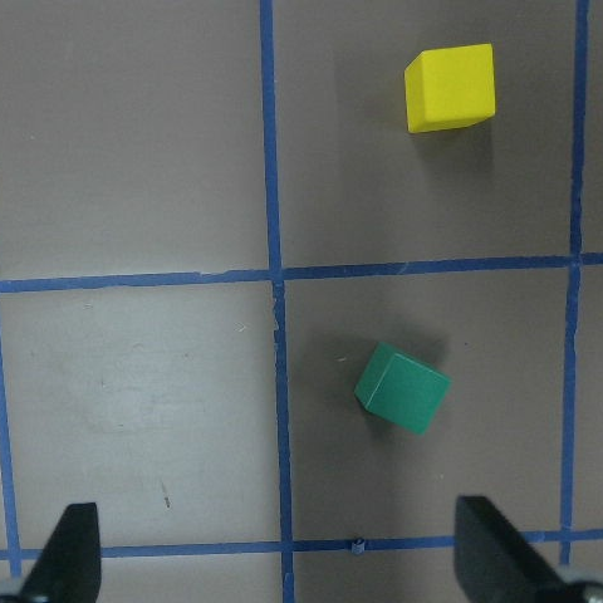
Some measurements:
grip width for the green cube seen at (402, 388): 0.062 meters
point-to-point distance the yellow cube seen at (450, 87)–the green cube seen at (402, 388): 0.220 meters
